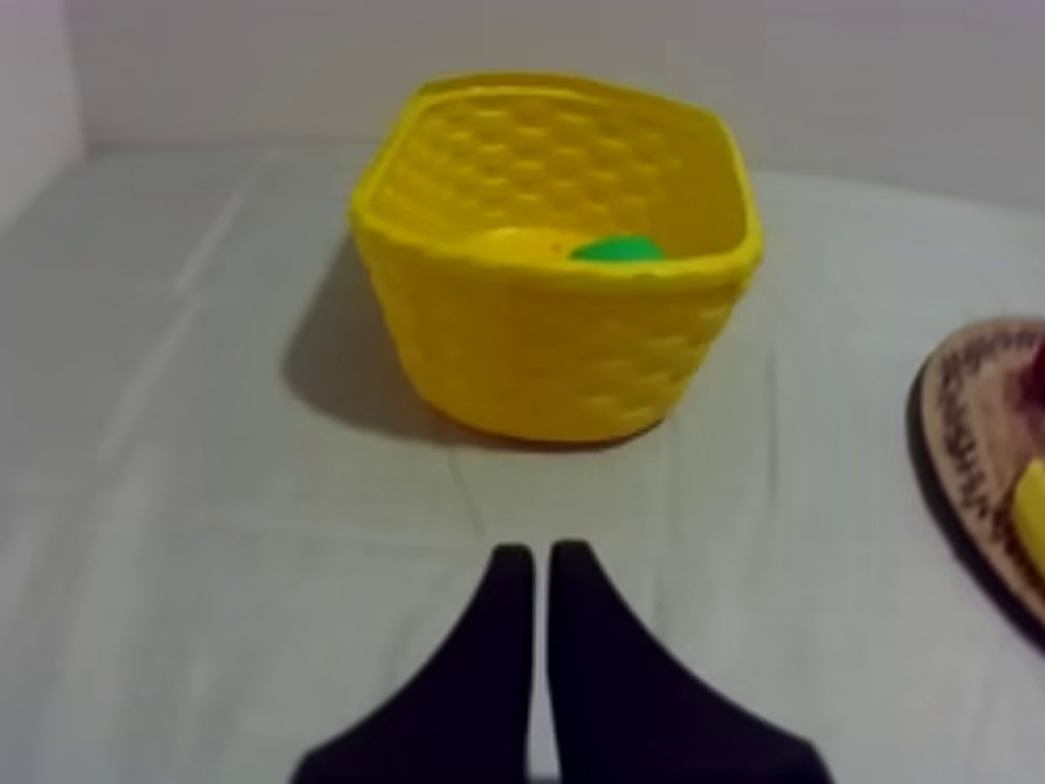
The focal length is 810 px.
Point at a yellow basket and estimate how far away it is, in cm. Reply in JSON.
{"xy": [535, 163], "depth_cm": 53.5}
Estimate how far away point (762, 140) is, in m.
0.68
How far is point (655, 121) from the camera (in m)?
0.50
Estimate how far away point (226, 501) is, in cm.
37.1
